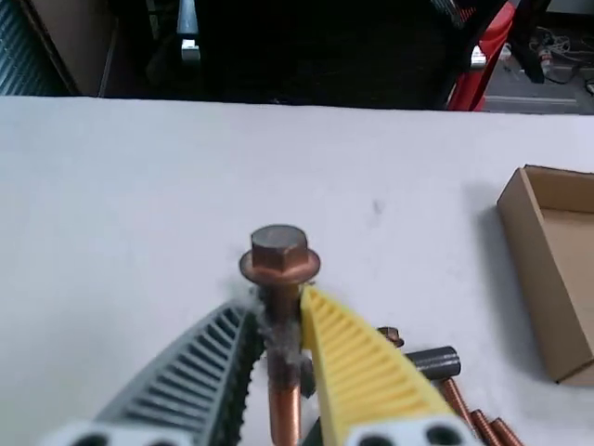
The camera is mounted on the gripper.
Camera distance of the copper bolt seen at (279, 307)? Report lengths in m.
0.117 metres

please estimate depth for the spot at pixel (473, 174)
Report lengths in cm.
39.3 centimetres

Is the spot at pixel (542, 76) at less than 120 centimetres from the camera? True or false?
False

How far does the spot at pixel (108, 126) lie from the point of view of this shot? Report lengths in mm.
393 millimetres

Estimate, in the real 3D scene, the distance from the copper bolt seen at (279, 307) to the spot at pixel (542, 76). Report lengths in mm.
2184 millimetres

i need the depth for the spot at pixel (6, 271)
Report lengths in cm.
28.8 centimetres

